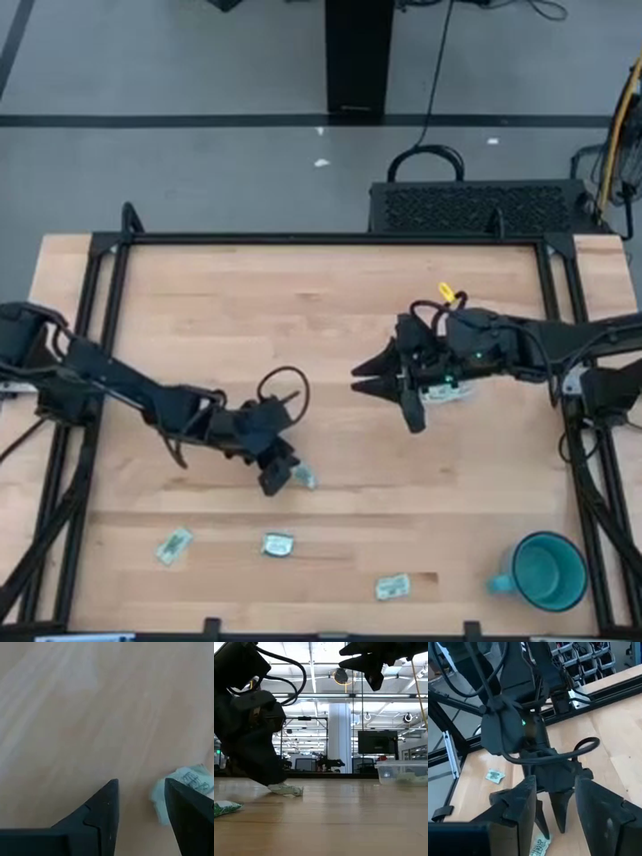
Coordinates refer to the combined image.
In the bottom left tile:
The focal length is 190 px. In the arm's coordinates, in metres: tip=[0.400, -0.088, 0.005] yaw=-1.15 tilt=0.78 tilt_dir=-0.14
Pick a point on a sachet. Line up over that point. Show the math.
Sachet: pixel (159, 803)
Spot straight below the gripper: (136, 785)
Gap right in the image ~ 0.015 m
Gap up in the image ~ -0.010 m
Image right, in the arm's axes = (cos(yaw), sin(yaw)) = (cos(-1.15), sin(-1.15)) = (0.408, -0.913)
Image up, in the arm's axes = (-sin(yaw), cos(yaw)) = (0.913, 0.408)
Move = gap right * image right + gap up * image up = 0.015 * (0.408, -0.913) + (-0.010) * (0.913, 0.408) = (-0.003, -0.018) m
Goal = tip + move = (0.400, -0.088) + (-0.003, -0.018) = (0.397, -0.106) m
Length of the move = sqrt((-0.003)**2 + (-0.018)**2) = 0.018 m
Lined up before moving (within 0.02 m)? 0.018 < 0.02, so yes
